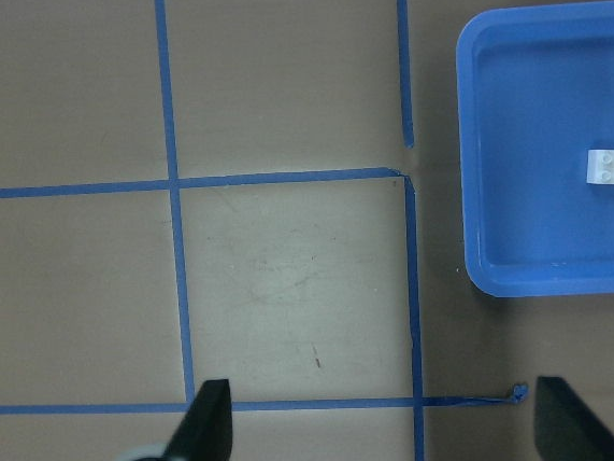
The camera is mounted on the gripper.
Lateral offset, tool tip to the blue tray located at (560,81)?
7.7 in right
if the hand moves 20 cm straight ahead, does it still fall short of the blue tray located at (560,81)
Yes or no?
Yes
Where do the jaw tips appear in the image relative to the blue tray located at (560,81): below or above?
Below
